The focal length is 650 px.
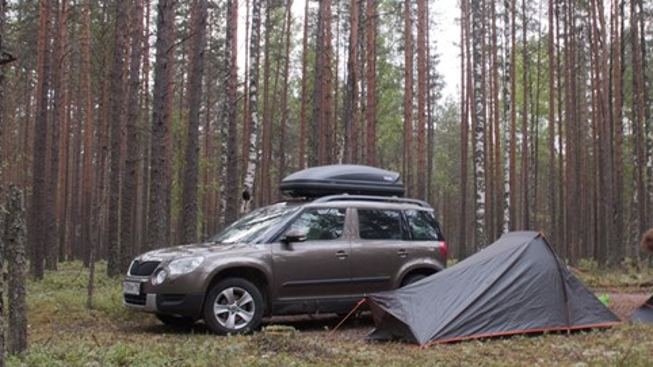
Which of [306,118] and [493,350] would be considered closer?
[493,350]

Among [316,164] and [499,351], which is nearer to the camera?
[499,351]

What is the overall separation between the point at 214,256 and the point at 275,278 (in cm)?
96

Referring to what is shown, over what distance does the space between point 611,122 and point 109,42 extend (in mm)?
19535

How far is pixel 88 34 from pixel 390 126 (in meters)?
22.0

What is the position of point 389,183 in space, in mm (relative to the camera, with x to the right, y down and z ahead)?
(1084, 0, 11140)

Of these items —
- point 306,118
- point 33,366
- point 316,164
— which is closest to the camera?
point 33,366

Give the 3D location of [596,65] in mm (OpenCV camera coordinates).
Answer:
(10815, -4719, 25728)

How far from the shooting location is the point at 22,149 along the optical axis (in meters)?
36.4

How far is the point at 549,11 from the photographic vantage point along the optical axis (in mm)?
29028

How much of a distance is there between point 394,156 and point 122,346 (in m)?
47.2

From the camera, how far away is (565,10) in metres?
28.8

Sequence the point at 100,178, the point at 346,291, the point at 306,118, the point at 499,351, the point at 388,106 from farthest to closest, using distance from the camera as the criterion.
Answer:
the point at 388,106
the point at 306,118
the point at 100,178
the point at 346,291
the point at 499,351

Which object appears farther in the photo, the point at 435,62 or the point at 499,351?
the point at 435,62

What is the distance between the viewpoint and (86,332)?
886 cm

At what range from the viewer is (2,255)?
3838mm

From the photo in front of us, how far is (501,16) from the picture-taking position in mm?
32505

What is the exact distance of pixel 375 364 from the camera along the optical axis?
6.47m

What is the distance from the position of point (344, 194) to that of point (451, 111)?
174 feet

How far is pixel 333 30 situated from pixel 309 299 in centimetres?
2858

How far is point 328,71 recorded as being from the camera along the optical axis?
22715 mm

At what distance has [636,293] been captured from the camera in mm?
14976

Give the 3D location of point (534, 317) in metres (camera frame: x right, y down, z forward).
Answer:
(2.85, 1.84, 8.77)
